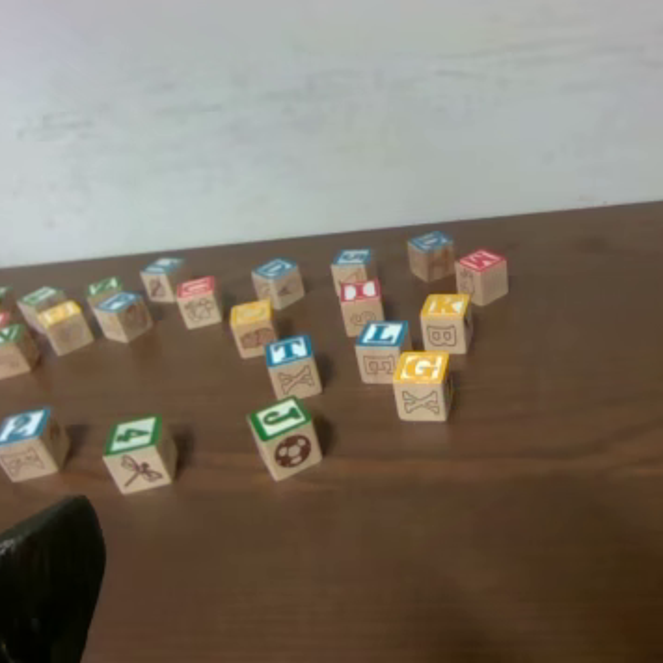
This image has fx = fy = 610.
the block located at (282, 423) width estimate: 3.2 cm
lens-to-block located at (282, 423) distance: 33.1 cm
